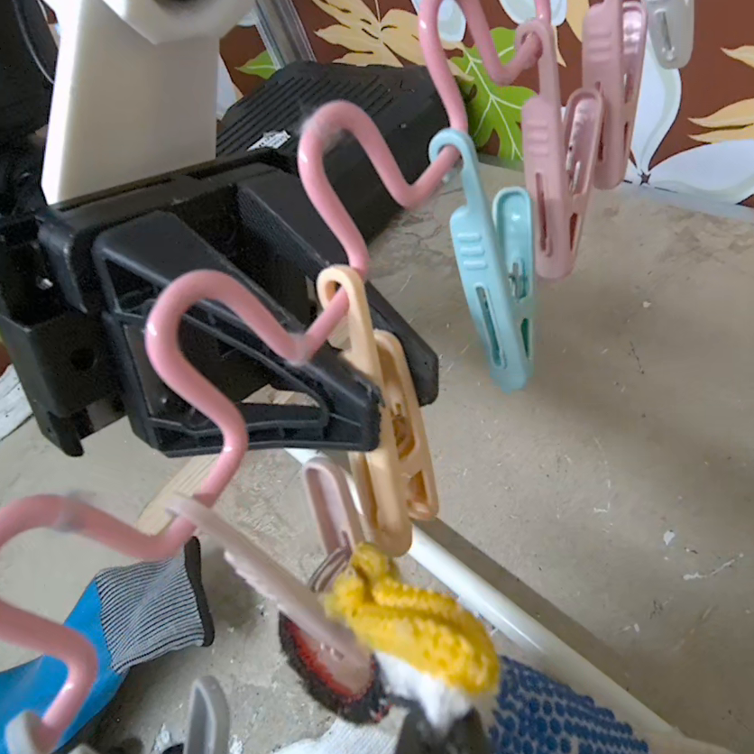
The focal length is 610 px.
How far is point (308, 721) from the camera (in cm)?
31.1
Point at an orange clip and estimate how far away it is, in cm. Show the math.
Position in the image: (394, 472)
Endpoints: (348, 267), (409, 545)
Span in pixels = √((409 − 348)² + (545 − 267)²) = 285 px
Actual span ≈ 7.1 cm
Depth = focal length × actual span / span in pixels = 610 × 7.1 / 285 = 15.2 cm
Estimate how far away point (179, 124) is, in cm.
17.6
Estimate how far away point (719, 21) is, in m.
0.401
